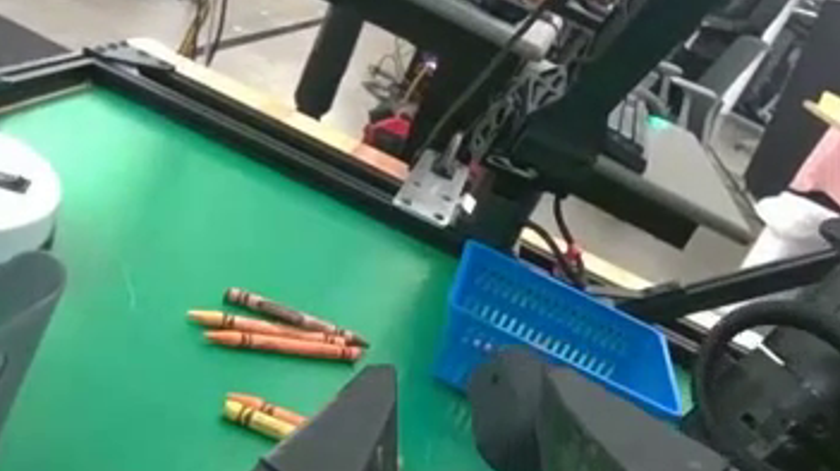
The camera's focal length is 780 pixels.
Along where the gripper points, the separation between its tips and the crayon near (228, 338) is 11.1 inches.
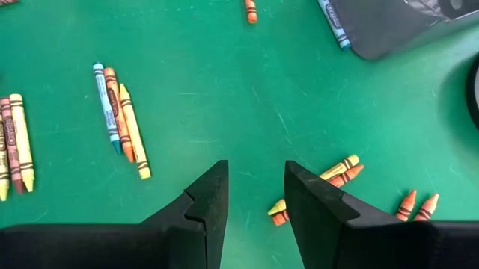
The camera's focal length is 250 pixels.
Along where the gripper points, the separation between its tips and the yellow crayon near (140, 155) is 3.9 inches.
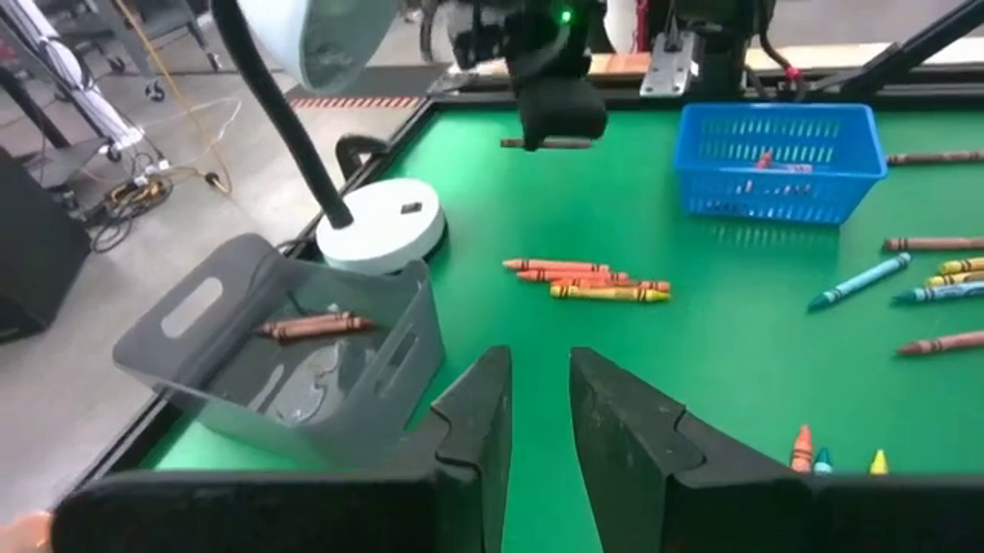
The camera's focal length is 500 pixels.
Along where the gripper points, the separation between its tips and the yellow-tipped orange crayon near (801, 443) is 5.5 inches.
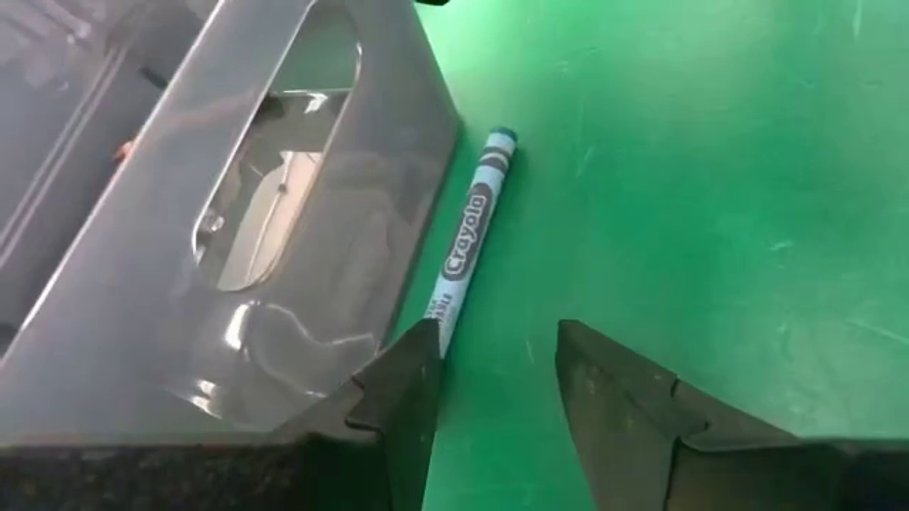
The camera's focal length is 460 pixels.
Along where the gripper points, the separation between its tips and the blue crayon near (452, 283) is 0.6 inches.
